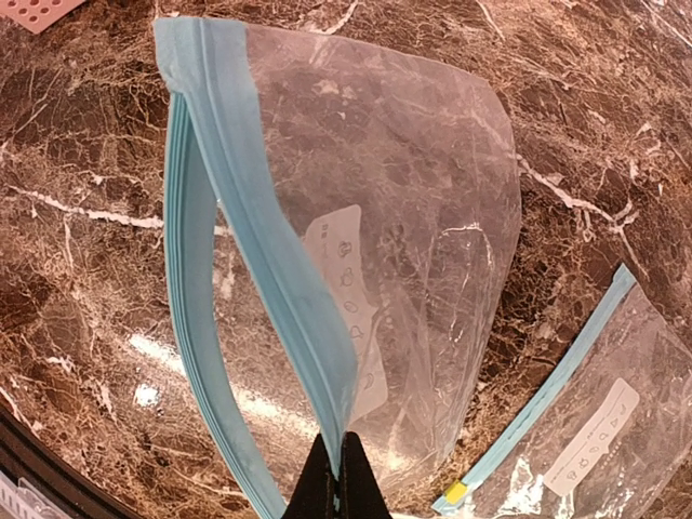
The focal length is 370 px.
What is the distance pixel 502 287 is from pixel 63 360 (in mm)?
303

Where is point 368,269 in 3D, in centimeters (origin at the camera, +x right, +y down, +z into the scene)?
(1.8, 0.6, 21.2)

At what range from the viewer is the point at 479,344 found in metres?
0.202

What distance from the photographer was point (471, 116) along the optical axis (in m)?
0.210

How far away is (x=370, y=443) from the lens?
0.204 metres

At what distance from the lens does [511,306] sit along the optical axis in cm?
20.2

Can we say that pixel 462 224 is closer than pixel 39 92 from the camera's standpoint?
Yes

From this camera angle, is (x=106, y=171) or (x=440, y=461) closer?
(x=440, y=461)

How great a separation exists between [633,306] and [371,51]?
0.247 meters

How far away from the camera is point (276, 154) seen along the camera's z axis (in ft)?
0.715

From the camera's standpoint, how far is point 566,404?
194 millimetres

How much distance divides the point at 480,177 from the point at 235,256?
0.153m

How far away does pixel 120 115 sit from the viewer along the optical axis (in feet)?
0.725

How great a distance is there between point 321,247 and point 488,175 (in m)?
0.109

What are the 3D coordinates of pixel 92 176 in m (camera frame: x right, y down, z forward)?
(-0.173, -0.059, 0.219)

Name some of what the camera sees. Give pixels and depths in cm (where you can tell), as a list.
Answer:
- zip-top bag (378, 271): 21.1 cm
- blue zipper strip (261, 249)

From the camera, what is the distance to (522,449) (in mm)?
194
